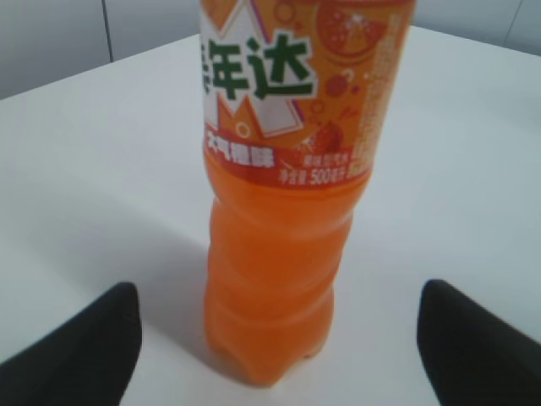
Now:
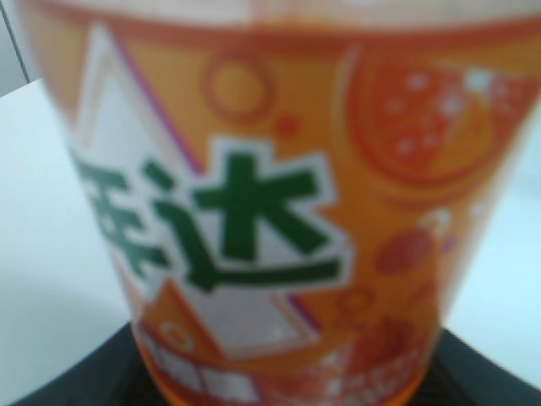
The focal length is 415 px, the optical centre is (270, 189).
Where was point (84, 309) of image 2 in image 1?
[159, 213]
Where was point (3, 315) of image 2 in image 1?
[103, 208]
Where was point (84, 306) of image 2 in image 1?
[159, 211]
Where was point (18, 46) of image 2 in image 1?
[110, 31]
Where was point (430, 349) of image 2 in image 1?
on the gripper
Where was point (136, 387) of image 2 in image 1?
on the gripper
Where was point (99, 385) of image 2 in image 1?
on the gripper
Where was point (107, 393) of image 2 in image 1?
on the gripper
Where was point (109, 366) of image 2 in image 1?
on the gripper
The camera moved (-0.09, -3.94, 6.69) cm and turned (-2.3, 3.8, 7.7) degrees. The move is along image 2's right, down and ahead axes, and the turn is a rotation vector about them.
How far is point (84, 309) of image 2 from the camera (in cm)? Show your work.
Match in image 1: (159, 213)
Lens distortion: small
Without the rotation = (159, 213) rotated by (2.3, -3.8, -7.7) degrees = (133, 213)
Shift in y = 213 - 309 = -96 px
Pixels from centre = 213 - 189 = 24 px
Depth = (focal length * move down - pixels from centre * move ahead) / shift = (415 * (-3.94) - 24 * 6.69) / (-96) = (-1635.1 - 160.56) / (-96) = -1795.66 / (-96) = 18.7 cm
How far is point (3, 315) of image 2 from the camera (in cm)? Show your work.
Match in image 1: (103, 208)
Lens distortion: small
Without the rotation = (103, 208) rotated by (2.3, -3.8, -7.7) degrees = (74, 216)
Shift in y = 216 - 315 = -99 px
Pixels from centre = 216 - 189 = 27 px
Depth = (focal length * move down - pixels from centre * move ahead) / shift = (415 * (-3.94) - 27 * 6.69) / (-99) = (-1635.1 - 180.63) / (-99) = -1815.73 / (-99) = 18.3 cm
